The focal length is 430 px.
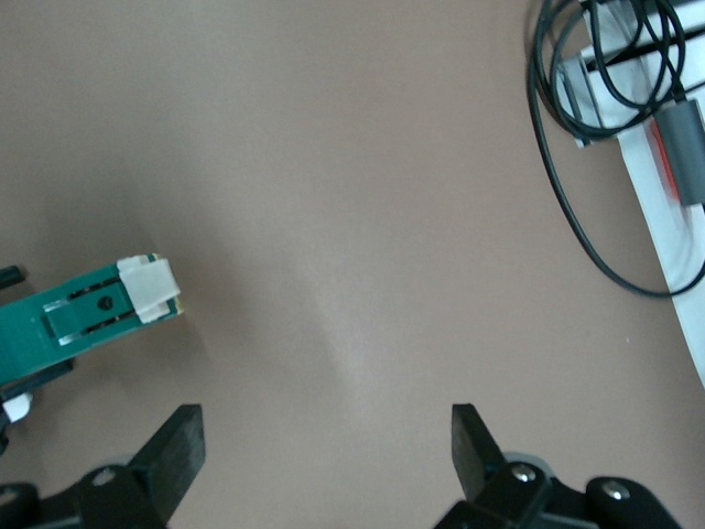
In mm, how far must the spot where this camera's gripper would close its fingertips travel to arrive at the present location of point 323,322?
160

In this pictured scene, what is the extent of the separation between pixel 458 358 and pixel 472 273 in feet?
0.230

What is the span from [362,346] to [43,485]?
0.231 m

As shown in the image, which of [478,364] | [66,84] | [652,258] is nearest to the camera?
[66,84]

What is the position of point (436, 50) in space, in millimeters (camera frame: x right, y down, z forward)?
(67, -178, 349)

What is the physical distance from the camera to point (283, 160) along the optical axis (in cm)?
31.9

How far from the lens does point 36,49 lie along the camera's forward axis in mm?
284

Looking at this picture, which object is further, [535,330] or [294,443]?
[535,330]

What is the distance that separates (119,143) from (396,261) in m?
0.216

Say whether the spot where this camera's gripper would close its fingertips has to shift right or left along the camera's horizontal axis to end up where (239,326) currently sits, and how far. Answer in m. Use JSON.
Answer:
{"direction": "left", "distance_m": 0.073}

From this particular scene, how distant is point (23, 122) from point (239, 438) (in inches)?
10.21

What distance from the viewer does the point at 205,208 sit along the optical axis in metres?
0.305

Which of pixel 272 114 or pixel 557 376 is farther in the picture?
pixel 557 376

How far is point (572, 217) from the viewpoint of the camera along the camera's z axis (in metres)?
0.368

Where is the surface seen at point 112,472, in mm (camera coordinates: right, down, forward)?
(-61, 52, 106)

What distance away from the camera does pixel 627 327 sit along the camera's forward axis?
383 mm

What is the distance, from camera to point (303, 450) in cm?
31.6

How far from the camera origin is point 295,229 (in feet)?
1.049

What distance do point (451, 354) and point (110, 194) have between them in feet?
0.915

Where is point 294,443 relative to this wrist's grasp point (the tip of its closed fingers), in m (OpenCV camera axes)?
(-0.034, 0.072, 0.151)

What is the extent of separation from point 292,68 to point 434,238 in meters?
0.171

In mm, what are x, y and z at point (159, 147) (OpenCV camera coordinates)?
(-139, -84, 299)

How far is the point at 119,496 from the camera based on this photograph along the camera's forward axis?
0.316 feet

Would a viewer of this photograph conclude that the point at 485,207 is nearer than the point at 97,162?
No

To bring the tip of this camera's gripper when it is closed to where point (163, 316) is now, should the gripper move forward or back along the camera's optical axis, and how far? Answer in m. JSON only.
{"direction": "forward", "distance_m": 0.102}

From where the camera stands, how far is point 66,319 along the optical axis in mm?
254

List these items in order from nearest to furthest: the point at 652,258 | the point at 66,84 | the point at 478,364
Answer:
the point at 66,84, the point at 478,364, the point at 652,258
